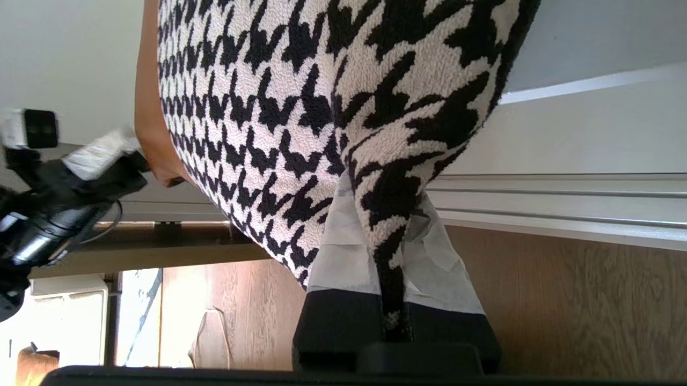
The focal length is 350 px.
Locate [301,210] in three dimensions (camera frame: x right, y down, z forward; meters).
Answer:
(-0.021, 0.008, 0.164)

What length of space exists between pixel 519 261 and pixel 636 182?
26.6 cm

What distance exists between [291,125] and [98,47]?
0.57m

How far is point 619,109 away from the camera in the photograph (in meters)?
0.56

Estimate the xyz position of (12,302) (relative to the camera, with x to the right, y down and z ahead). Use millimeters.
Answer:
(-380, 124, 388)

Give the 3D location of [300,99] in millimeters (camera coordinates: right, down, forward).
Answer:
(-20, -42, 154)

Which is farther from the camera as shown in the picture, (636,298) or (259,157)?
(636,298)

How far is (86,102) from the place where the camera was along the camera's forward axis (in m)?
0.54

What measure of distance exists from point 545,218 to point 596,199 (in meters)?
0.09

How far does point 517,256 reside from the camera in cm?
72.8

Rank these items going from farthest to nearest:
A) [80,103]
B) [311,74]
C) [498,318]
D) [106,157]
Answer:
1. [498,318]
2. [80,103]
3. [106,157]
4. [311,74]

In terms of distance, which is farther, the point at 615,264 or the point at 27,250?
the point at 615,264

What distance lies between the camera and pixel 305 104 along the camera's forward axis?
0.15 meters

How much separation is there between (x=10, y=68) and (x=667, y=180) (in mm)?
954

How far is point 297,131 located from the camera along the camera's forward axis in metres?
0.16

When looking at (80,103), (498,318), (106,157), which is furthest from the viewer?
(498,318)

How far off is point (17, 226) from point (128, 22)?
1.322 feet

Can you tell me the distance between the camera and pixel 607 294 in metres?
0.61

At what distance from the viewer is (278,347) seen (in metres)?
1.52

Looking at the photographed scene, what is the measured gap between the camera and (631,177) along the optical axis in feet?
1.75

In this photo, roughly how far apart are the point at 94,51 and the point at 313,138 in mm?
584

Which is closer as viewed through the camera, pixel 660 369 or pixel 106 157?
pixel 106 157

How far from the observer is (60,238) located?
36.5 cm
